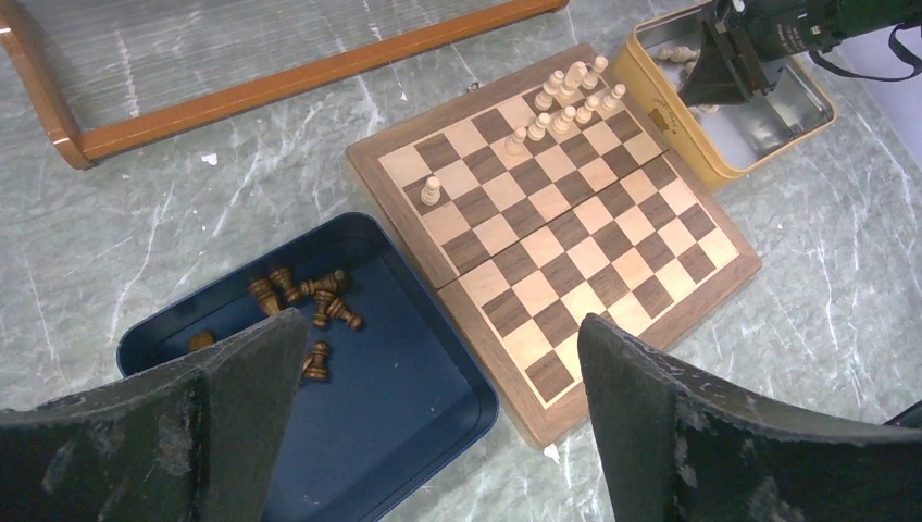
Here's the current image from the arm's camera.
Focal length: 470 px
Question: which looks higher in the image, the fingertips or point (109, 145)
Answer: point (109, 145)

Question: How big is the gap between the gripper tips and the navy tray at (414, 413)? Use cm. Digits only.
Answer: 23.1

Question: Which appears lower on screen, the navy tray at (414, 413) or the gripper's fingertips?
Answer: the navy tray at (414, 413)

